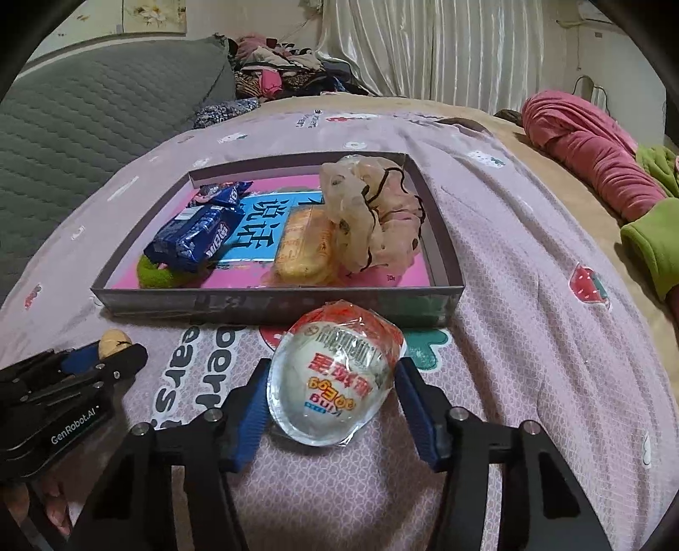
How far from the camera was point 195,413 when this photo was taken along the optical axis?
0.396 feet

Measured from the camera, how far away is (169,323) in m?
0.173

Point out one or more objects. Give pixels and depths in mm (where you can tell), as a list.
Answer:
- sheer scrunchie (369, 216): 135 mm
- foil-wrapped toy egg (335, 382): 94 mm
- curtain (446, 47)

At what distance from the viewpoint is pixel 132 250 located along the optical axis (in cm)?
21.5

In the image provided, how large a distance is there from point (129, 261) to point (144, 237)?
0.036m

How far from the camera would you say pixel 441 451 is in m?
0.062

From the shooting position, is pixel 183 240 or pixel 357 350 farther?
pixel 183 240

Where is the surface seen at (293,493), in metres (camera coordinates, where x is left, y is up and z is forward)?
(0.020, -0.088, 0.090)

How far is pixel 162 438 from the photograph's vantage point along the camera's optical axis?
0.061 metres

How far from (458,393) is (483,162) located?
1.291 feet

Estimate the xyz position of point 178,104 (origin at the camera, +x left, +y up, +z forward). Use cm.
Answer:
(67.5, 81.7, 72.8)

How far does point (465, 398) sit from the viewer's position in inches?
4.75

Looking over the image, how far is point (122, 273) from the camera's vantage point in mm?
199

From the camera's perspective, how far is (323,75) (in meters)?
1.294

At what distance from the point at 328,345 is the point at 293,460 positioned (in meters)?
0.059

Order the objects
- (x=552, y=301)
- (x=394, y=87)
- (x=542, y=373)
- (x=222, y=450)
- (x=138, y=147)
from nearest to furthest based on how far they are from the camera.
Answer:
(x=222, y=450) < (x=542, y=373) < (x=552, y=301) < (x=138, y=147) < (x=394, y=87)

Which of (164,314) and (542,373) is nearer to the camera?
(542,373)

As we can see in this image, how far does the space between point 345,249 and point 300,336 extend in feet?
0.210
